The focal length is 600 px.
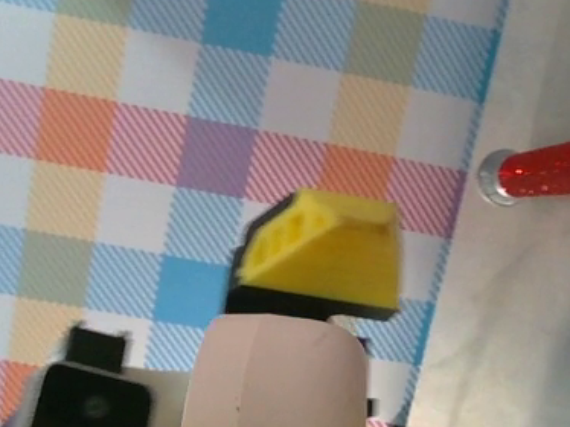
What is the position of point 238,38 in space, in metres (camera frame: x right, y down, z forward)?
(-0.057, -0.209, 0.731)

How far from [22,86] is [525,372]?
0.63 metres

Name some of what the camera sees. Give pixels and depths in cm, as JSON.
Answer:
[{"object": "plaid wall", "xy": [8, 63], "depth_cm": 70.8}]

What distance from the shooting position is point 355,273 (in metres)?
0.18

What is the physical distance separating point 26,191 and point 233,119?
0.27 metres

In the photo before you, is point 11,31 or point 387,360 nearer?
point 11,31

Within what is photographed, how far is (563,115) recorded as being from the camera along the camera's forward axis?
0.53m

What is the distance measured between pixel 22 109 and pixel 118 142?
12.1 cm

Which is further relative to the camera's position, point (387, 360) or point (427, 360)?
point (387, 360)

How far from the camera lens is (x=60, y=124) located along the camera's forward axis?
0.72 m

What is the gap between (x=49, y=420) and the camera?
0.18 m

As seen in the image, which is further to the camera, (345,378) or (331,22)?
(331,22)

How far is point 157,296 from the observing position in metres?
0.75

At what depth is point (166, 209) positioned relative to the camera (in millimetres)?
742

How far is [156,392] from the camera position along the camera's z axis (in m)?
0.21

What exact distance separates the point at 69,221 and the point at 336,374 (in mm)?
702

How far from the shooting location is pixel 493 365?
1.842ft

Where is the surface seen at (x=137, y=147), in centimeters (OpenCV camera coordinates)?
(-18.0, -8.1, 73.2)
